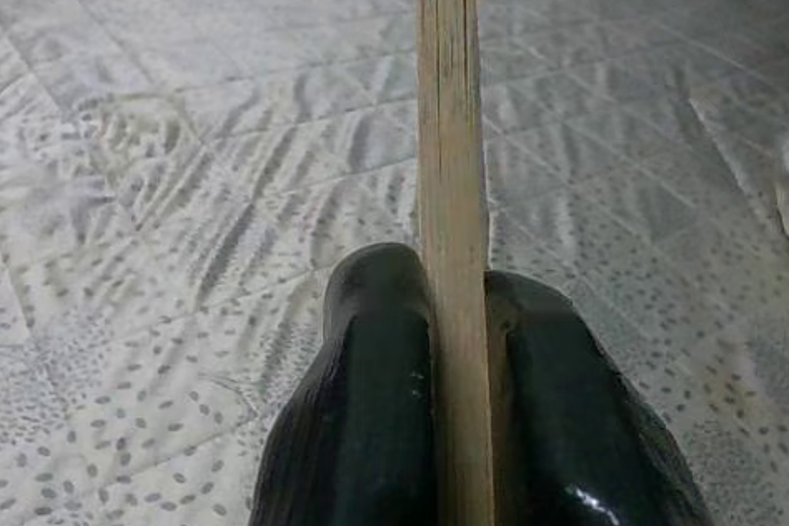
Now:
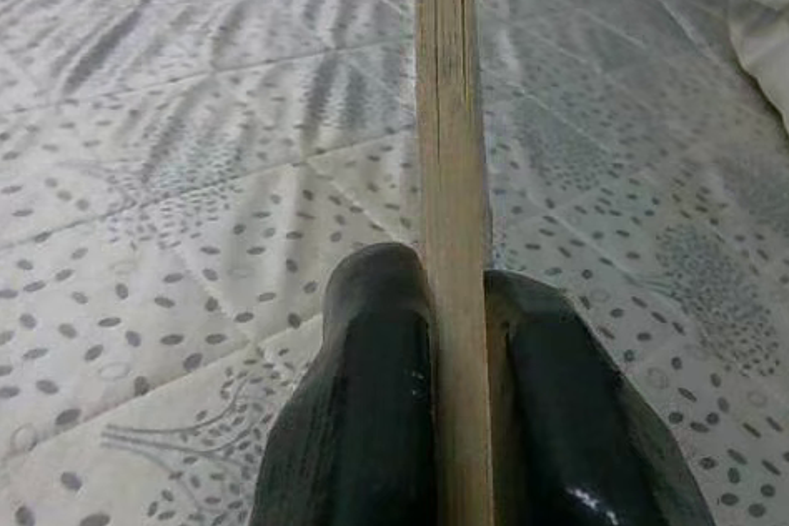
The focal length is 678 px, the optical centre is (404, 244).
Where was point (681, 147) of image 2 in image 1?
[718, 327]
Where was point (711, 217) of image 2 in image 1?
[738, 408]
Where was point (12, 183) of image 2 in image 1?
[166, 399]
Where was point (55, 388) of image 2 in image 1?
out of view
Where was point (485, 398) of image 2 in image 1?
on the gripper
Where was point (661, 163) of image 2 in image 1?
[697, 348]
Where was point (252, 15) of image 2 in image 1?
[344, 202]
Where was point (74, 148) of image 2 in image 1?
[209, 360]
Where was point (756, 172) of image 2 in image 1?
[787, 352]
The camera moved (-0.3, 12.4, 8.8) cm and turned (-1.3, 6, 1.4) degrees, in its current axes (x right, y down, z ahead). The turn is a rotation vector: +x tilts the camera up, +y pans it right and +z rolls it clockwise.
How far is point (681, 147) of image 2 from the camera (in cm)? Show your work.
In image 1: (718, 327)
Lens distortion: small
Corrected for the turn = (718, 327) rotated by (1.3, -6, -1.4) degrees = (636, 302)
Disparity in y = 302 - 147 = 155 px
Pixels from centre = 302 - 244 = 58 px
Depth = (focal length * move down - pixels from centre * move ahead) / disparity = (678 * 12.4 - 58 * 8.8) / 155 = (8407.2 - 510.4) / 155 = 7896.8 / 155 = 50.9 cm
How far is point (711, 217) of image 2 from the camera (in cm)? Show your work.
In image 1: (738, 408)
Lens distortion: small
Corrected for the turn = (738, 408) rotated by (1.3, -6, -1.4) degrees = (656, 378)
Disparity in y = 378 - 217 = 161 px
Pixels from centre = 378 - 244 = 134 px
Depth = (focal length * move down - pixels from centre * move ahead) / disparity = (678 * 12.4 - 134 * 8.8) / 161 = (8407.2 - 1179.2) / 161 = 7228 / 161 = 44.9 cm
